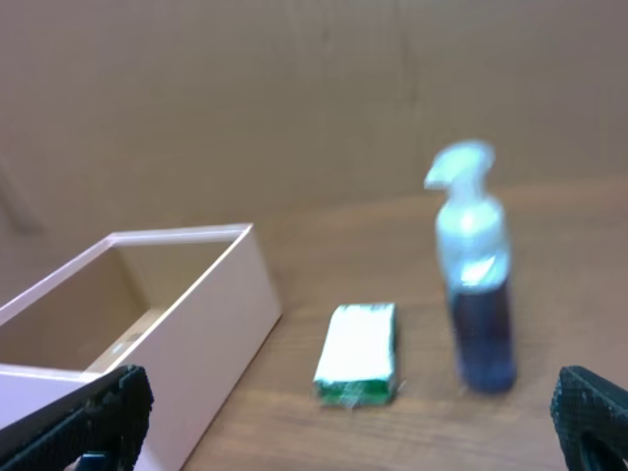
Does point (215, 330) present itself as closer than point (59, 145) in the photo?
Yes

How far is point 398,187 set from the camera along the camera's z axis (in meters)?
0.631

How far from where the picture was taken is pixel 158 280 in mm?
490

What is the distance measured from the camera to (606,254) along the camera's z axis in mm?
390

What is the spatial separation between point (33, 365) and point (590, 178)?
0.660 meters

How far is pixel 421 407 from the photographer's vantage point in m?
0.300

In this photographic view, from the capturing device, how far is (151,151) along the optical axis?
2.444 ft

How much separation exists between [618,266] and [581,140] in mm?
215

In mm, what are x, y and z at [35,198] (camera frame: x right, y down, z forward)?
(-566, -76, 905)

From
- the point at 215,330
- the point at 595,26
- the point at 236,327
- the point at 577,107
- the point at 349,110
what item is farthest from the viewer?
the point at 349,110

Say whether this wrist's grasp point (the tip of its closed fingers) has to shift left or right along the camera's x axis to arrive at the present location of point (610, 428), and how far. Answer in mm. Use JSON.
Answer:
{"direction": "right", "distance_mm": 45}

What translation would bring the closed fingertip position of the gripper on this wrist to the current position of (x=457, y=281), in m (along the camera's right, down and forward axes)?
(0.082, -0.006, 0.163)

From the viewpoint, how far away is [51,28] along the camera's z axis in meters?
0.683

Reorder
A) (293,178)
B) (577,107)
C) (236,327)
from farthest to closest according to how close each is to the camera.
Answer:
(293,178), (577,107), (236,327)

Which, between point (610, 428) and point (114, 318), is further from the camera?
point (114, 318)

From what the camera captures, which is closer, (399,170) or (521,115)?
(521,115)

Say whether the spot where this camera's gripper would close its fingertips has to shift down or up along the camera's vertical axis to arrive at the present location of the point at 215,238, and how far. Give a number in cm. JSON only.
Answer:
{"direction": "up", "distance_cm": 3.1}

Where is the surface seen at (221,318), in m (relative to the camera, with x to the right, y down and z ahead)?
(-0.075, 0.068, 0.355)

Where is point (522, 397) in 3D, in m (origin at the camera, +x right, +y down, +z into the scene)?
(0.145, 0.112, 0.283)

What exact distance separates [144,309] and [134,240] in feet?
0.307

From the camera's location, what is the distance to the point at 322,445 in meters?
0.297

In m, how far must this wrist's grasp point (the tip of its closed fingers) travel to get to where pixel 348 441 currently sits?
0.226

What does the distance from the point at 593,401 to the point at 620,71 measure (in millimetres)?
539

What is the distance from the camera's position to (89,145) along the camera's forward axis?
783mm

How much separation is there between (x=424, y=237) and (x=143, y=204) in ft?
1.801

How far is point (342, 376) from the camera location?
311 mm

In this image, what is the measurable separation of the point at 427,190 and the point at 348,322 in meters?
0.323
